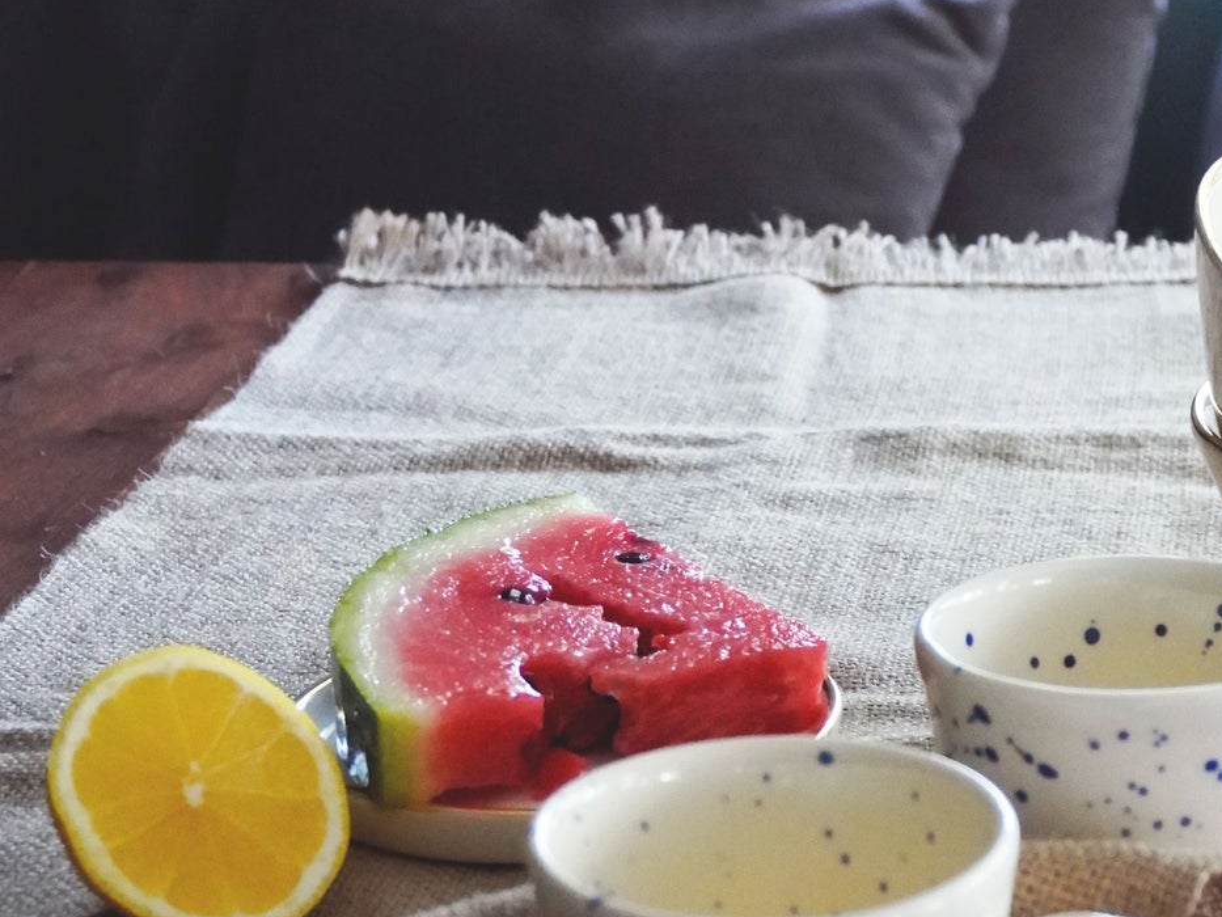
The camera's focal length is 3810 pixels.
Would you say the velvet pillow located at <604, 80> lies more than 51in from where the camera is? Yes or no? Answer: Yes.
which one closer to camera, the spot at <233, 819> or the spot at <916, 33>? Answer in a sentence. Answer: Looking at the spot at <233, 819> and the spot at <916, 33>, what sits nearer the lens is the spot at <233, 819>.
How far off is the small white plate located at <455, 820> from whoever took this picture? Answer in a sentence. Answer: Looking through the camera, the small white plate located at <455, 820> is about 34.4in away.
What's the range from the camera to the spot at <1053, 801>? Answer in a sentence. Answer: The distance from the camera to the spot at <1053, 801> is 31.6in.
Let me know the depth of the spot at <401, 765>. Tell me briefly. Answer: The spot at <401, 765> is at a depth of 34.4in.
Estimate the distance that separates the velvet pillow located at <604, 80> and the spot at <1053, 801>. Answer in a sentence. Answer: The distance from the velvet pillow located at <604, 80> to the spot at <1053, 801> is 41.5in.
